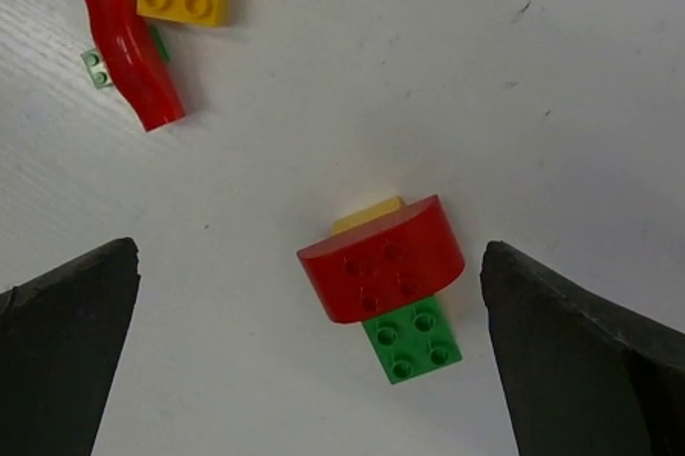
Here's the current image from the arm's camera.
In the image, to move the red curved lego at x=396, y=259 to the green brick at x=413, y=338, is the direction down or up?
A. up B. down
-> B. down
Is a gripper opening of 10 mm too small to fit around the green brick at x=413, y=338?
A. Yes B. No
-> A. Yes
